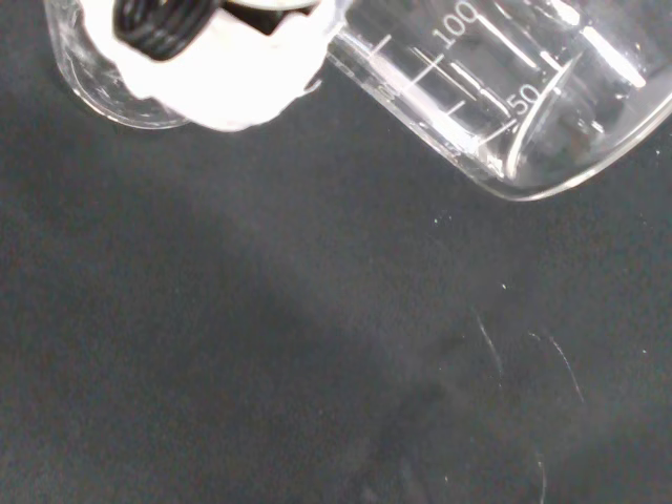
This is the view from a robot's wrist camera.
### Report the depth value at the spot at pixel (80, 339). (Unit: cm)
21.6 cm.

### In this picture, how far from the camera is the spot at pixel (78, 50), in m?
0.192 m.

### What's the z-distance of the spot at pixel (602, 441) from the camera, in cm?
28.0 cm.

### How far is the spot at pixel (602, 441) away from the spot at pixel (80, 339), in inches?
8.5 in.

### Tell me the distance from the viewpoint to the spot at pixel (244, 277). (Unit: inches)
9.4 in.

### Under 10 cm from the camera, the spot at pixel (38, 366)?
No.

